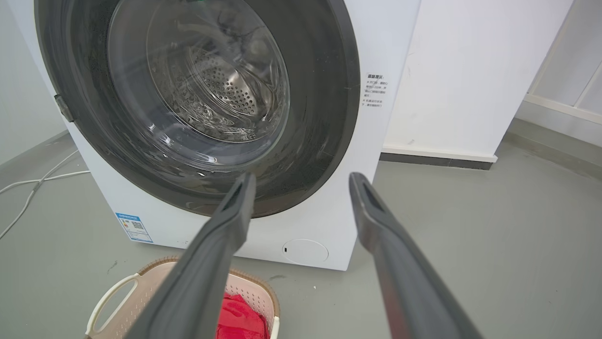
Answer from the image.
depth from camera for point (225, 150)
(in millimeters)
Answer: 471 millimeters.
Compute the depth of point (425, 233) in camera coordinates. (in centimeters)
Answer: 76.5 centimeters.
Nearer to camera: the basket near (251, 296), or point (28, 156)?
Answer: The basket near (251, 296).
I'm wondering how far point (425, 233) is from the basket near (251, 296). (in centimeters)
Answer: 57.4 centimeters.
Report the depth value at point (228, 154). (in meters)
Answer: 0.467 meters.
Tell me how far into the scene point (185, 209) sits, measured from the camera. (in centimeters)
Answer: 49.6 centimeters.
